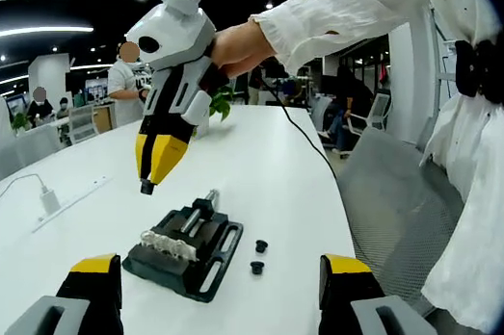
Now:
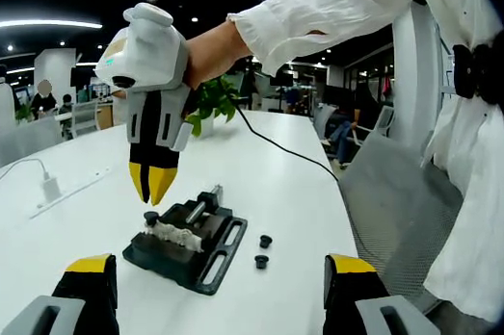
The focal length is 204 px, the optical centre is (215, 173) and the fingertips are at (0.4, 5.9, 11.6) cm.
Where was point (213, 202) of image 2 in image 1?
[208, 208]
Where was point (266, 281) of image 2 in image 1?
[262, 287]
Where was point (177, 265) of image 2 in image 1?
[173, 275]
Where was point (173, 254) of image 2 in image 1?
[169, 265]
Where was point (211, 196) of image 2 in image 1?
[206, 203]
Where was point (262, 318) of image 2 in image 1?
[258, 324]
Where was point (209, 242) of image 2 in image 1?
[205, 249]
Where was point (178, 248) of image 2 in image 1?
[174, 259]
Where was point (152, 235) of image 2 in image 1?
[149, 246]
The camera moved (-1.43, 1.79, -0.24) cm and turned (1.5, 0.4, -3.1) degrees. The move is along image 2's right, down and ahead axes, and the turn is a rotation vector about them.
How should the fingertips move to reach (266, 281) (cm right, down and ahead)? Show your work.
Match in image 1: (262, 287)
Lens distortion: too large to triangulate
Depth ≈ 22.7 cm
Right of the camera ≈ 6.5 cm
Down from the camera ≈ 13.8 cm
Offset = (right, down, depth) - fingertips = (6.5, 13.8, 22.7) - (0.4, 5.9, 11.6) = (6.1, 7.9, 11.1) cm
Between the fingers? no
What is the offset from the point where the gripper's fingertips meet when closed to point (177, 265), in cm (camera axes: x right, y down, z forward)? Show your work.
Match in image 1: (173, 275)
Lens distortion: too large to triangulate
Depth ≈ 20.5 cm
Right of the camera ≈ -4.1 cm
Down from the camera ≈ 10.1 cm
Offset = (right, down, depth) - fingertips = (-4.1, 10.1, 20.5) - (0.4, 5.9, 11.6) = (-4.5, 4.2, 8.9) cm
Between the fingers? no
